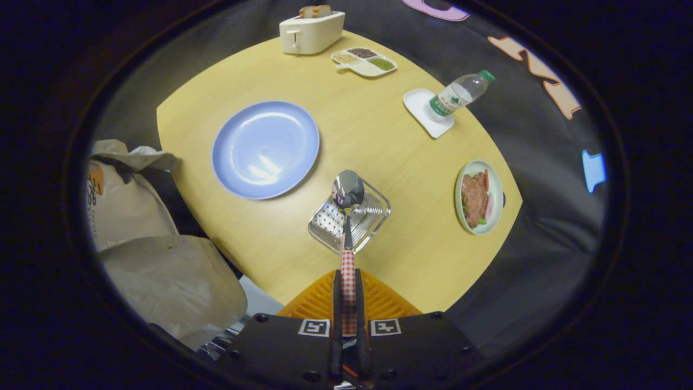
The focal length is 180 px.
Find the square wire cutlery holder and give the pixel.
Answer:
[373, 216]

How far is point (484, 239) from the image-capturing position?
0.37 m

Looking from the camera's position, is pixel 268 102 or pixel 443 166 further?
pixel 443 166

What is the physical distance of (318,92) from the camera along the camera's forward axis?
1.063 ft

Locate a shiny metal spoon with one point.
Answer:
[347,216]

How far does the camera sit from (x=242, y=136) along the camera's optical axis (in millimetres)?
287

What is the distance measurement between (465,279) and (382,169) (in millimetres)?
404

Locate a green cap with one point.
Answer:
(487,75)

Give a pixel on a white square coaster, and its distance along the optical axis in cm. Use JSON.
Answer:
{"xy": [419, 113], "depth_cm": 34.9}

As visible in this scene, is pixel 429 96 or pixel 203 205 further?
pixel 429 96

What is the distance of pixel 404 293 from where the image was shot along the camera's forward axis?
339 millimetres

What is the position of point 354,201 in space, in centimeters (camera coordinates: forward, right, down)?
(20.1, 0.4, -0.1)

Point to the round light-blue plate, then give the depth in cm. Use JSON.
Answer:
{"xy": [265, 149], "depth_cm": 29.9}

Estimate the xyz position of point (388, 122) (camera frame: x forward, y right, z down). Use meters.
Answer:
(0.343, 0.082, -0.197)

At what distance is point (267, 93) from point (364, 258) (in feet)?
1.56

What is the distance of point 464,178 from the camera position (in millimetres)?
332

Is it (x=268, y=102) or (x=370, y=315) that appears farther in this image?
(x=268, y=102)

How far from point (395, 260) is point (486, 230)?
0.25m

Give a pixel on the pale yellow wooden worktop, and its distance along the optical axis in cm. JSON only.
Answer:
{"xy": [352, 130], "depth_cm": 33.4}

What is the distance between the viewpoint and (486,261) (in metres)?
0.37

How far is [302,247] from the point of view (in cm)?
30.9

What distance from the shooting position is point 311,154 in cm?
29.8

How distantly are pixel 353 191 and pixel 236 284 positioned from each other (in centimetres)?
32.2
